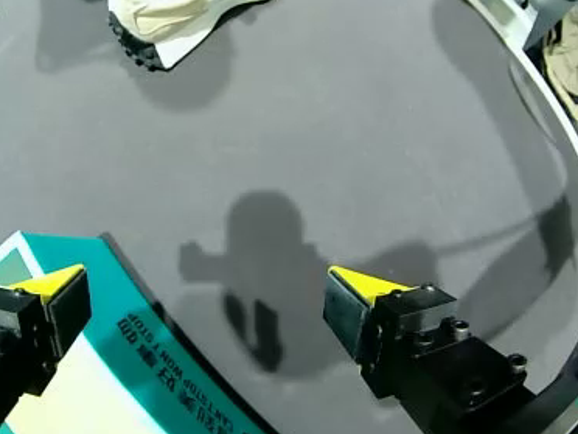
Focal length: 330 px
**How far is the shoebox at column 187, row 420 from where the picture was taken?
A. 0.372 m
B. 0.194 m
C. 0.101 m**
B

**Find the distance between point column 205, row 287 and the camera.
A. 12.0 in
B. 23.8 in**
A

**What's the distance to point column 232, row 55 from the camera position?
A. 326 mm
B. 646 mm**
A

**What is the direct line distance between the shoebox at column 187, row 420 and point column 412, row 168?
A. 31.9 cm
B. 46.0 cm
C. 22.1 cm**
A

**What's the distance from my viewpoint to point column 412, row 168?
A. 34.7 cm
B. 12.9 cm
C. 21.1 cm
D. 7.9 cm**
A

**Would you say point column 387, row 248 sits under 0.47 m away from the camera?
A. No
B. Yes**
B

